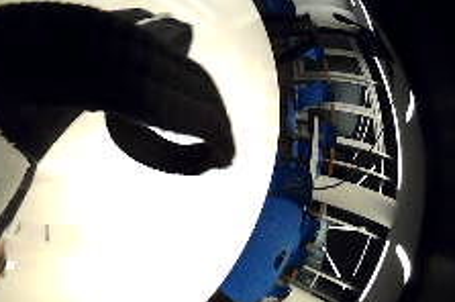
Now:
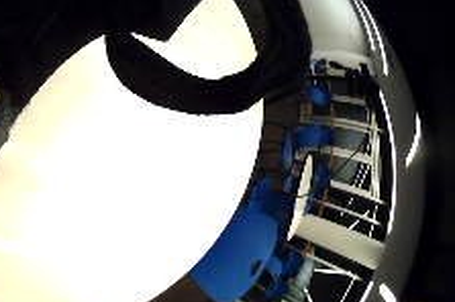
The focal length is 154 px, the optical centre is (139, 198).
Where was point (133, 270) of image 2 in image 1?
out of view
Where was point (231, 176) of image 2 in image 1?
[257, 176]
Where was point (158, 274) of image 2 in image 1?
out of view
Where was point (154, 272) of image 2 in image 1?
out of view
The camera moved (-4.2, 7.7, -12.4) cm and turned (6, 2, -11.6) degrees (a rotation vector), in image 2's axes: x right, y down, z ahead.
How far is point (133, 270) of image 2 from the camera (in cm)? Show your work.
In image 1: out of view, so can't triangulate
Estimated depth ≈ 27.9 cm
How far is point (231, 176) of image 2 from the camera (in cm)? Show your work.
In image 1: (257, 176)
Lens distortion: too large to triangulate
Estimated depth ≈ 33.3 cm
